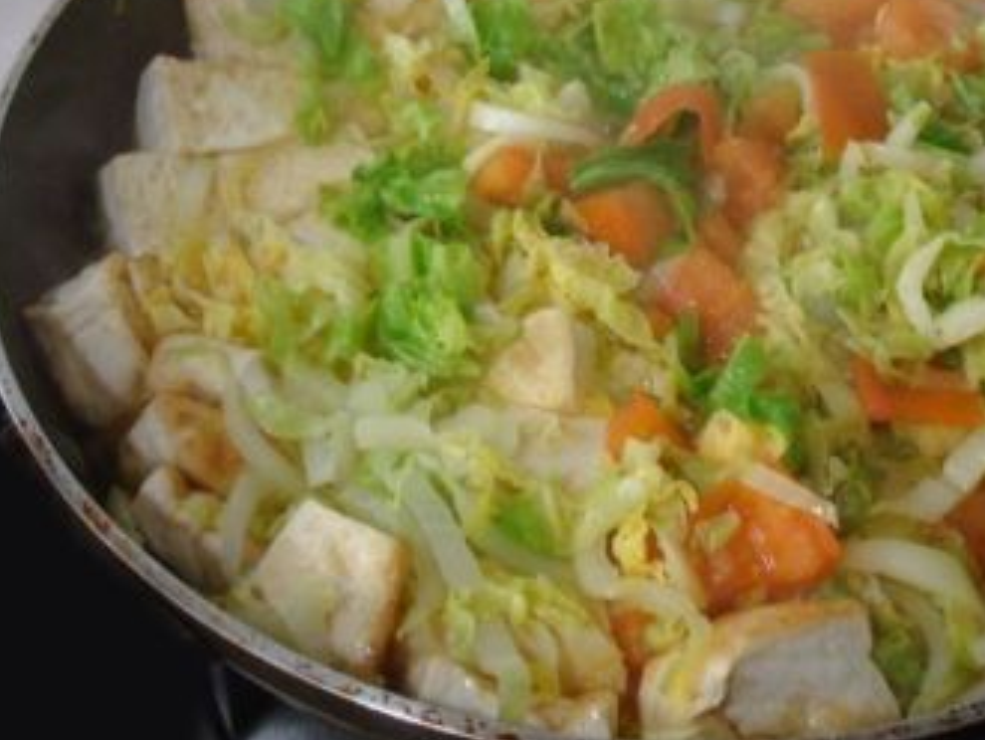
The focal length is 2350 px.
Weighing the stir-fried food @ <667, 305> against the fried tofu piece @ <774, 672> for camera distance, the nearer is the fried tofu piece.
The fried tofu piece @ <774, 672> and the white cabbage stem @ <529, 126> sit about 0.146 m from each other.
